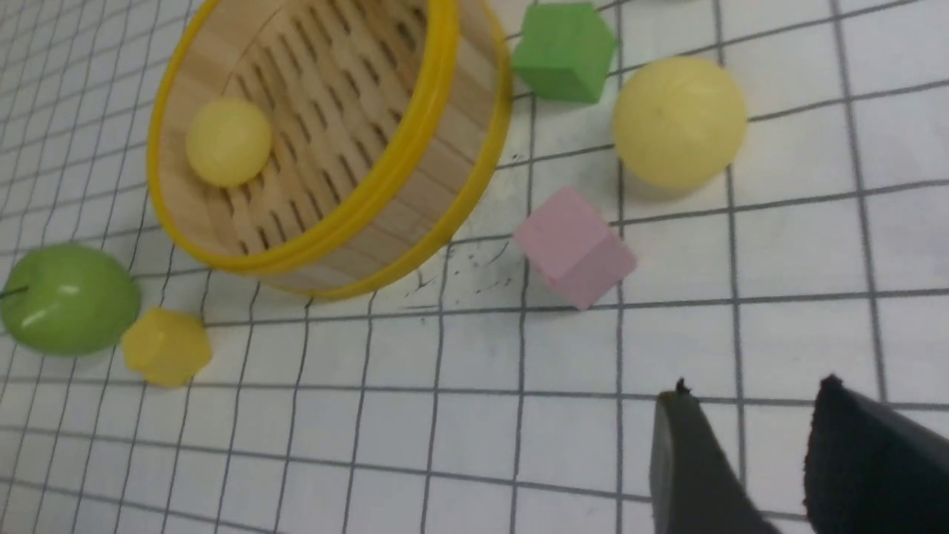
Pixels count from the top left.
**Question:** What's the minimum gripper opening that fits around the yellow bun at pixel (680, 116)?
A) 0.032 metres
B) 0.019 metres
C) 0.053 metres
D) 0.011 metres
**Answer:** C

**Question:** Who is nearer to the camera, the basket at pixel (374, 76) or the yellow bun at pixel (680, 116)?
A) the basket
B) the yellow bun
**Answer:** B

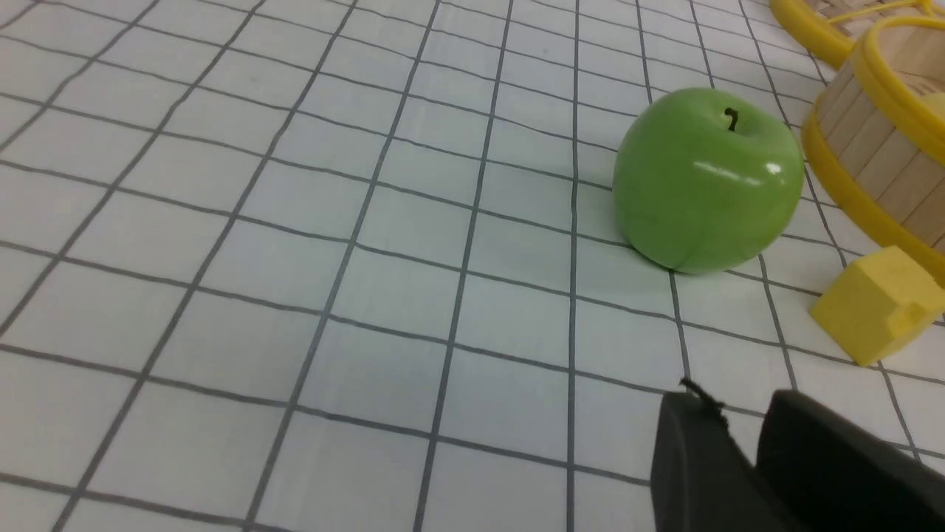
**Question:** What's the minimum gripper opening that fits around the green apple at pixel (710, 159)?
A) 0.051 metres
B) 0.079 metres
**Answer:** B

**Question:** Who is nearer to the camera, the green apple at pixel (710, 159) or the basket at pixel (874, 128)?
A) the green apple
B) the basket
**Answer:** A

